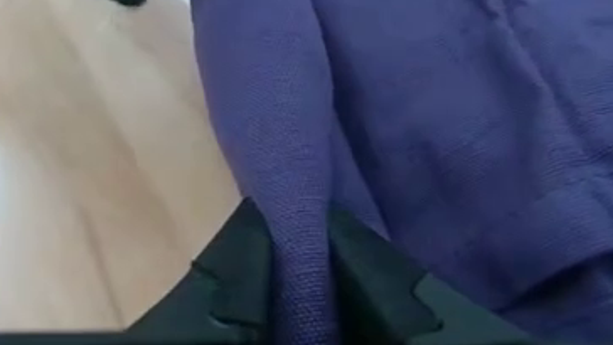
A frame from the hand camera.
Question: What depth does the camera see the spot at (251, 207) at?
Answer: 9.9 centimetres

Question: Is the spot at (63, 5) more than 40 centimetres from where the picture was taken? Return a boolean.
Answer: false

Question: Depth to the towel at (285, 216), please.
Answer: 9.7 centimetres

Question: Camera-to-spot at (88, 216) range?
Answer: 13.6 centimetres

Question: Tell me how far into the scene the spot at (351, 276) sits, measured from the camera.
Answer: 7.8 centimetres

Question: Which one is more in the foreground, the spot at (418, 270) or the spot at (54, 160)?
Answer: the spot at (418, 270)

